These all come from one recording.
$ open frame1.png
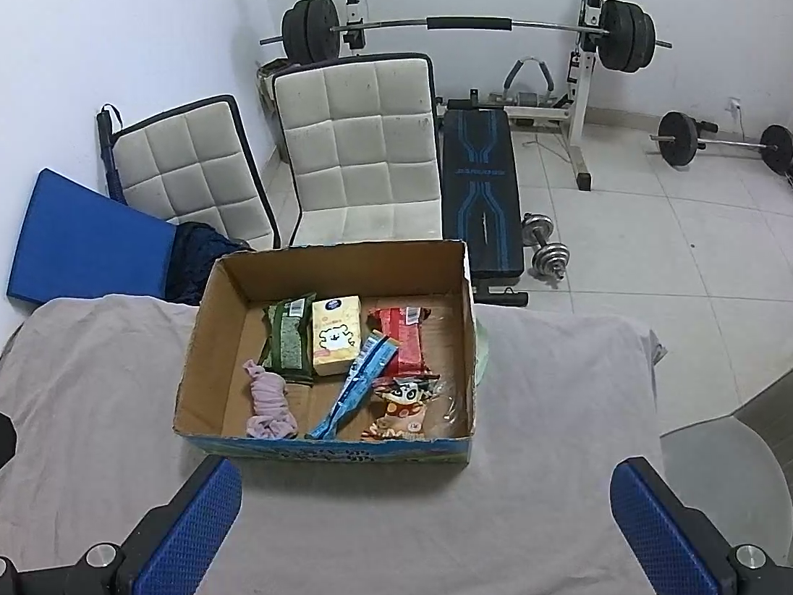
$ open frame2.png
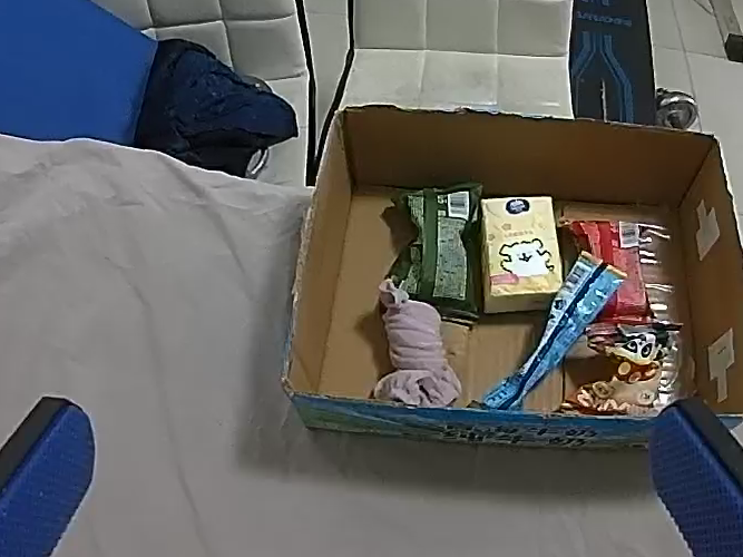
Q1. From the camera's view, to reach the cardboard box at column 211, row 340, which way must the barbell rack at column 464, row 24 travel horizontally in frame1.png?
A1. left

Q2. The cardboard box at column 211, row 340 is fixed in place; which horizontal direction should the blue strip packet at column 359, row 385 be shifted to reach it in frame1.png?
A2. left

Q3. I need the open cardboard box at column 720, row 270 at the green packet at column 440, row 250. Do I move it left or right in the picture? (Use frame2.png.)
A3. left

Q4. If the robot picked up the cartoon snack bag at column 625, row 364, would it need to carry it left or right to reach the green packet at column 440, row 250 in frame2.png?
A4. left

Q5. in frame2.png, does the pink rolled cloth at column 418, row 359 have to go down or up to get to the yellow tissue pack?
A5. up

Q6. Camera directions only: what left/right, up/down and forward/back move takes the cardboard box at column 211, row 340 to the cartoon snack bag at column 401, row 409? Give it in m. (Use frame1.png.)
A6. right: 0.272 m, down: 0.083 m and back: 0.037 m

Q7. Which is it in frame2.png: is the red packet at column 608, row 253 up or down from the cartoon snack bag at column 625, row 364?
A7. up

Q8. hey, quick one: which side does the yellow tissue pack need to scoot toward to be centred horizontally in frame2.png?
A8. left

